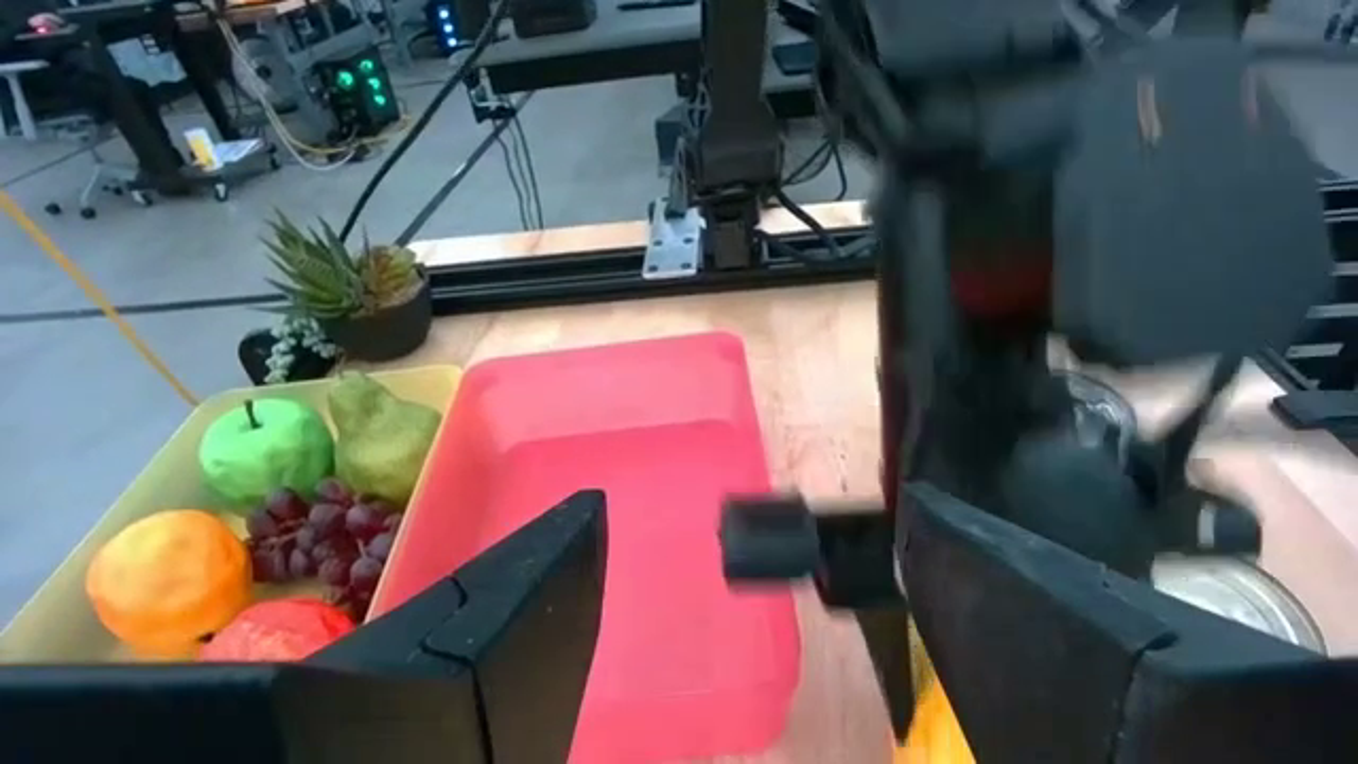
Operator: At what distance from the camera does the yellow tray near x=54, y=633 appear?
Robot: 35.6 centimetres
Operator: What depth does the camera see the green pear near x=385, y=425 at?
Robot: 42.1 centimetres
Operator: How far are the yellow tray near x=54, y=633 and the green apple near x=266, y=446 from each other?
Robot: 13.3 centimetres
